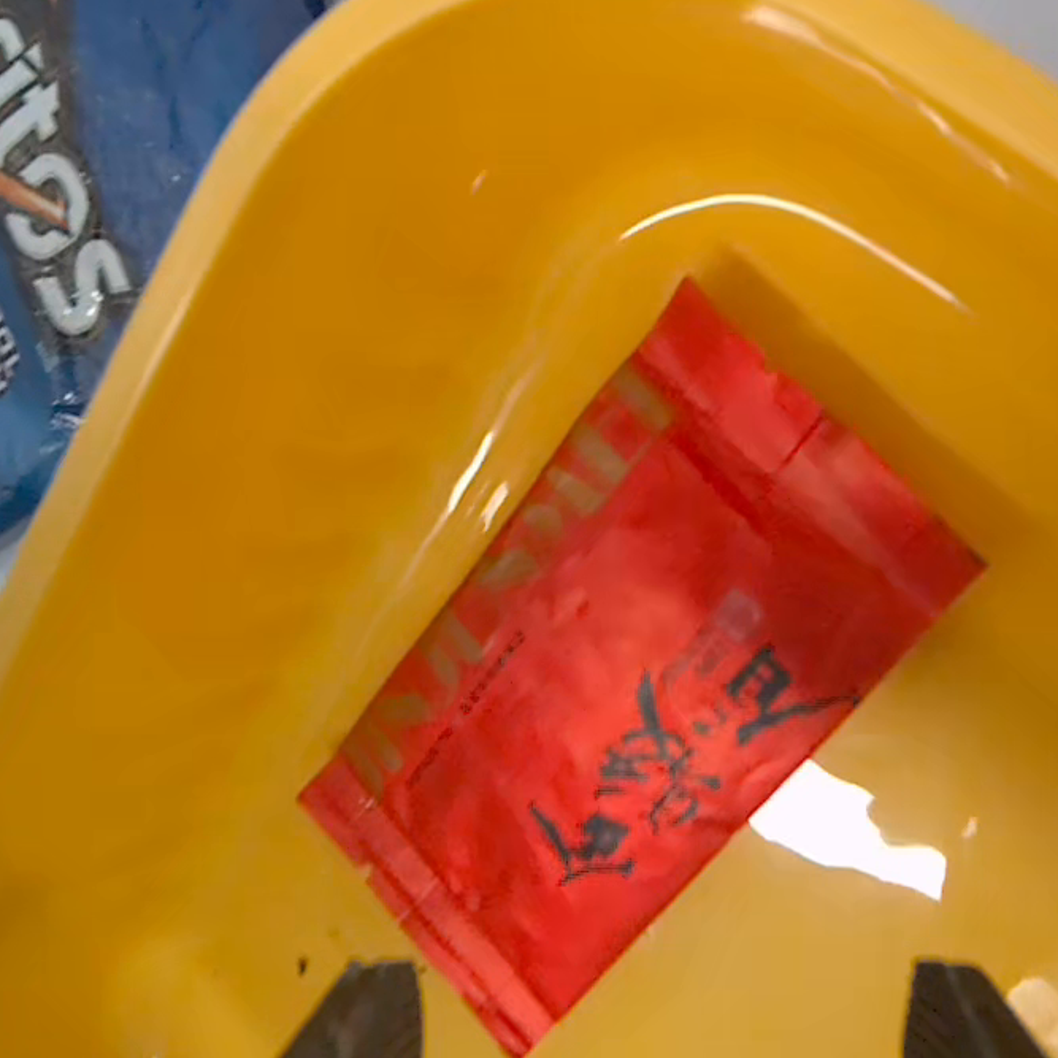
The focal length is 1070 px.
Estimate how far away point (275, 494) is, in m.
0.15
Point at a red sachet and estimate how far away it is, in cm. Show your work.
Location: (717, 571)
Opposite edges: (390, 908), (835, 424)
Size in pixels = √((835 - 390)² + (908 - 424)²) = 657 px
Real size ≈ 9.7 cm
Distance = focal length × real size / size in pixels = 1070 × 9.7 / 657 = 15.8 cm
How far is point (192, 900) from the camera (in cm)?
19.9
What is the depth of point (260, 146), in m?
0.11
